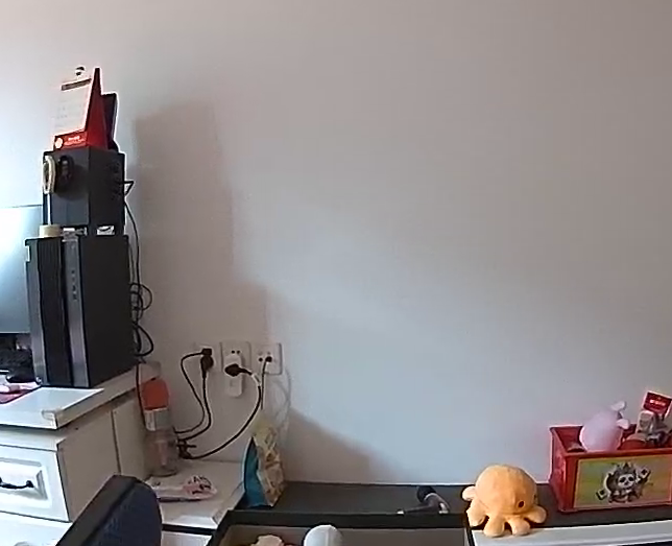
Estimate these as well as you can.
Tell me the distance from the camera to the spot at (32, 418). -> About 1.27 m
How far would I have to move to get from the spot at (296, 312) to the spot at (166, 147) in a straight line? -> About 0.60 m
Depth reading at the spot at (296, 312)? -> About 1.71 m
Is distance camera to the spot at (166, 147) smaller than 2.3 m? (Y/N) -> Y
